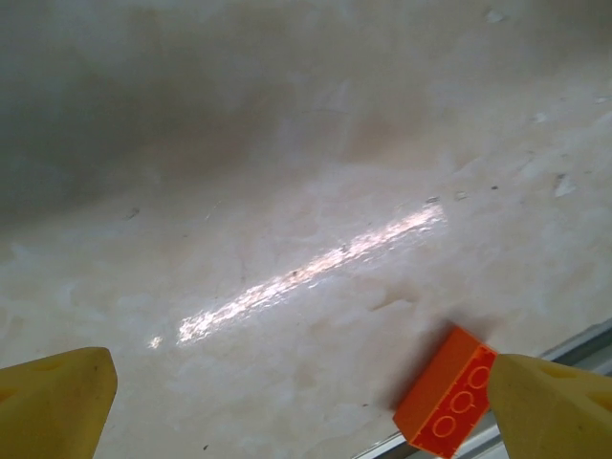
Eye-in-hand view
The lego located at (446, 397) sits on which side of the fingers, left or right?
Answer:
Right.
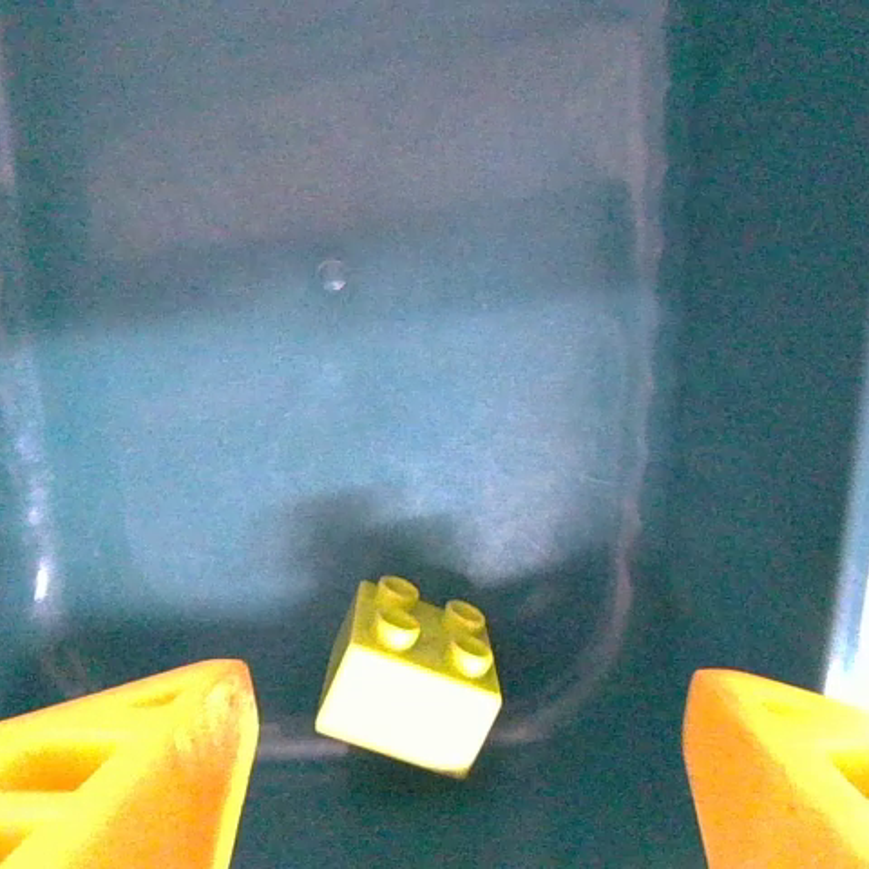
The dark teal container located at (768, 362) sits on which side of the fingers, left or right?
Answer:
Right.
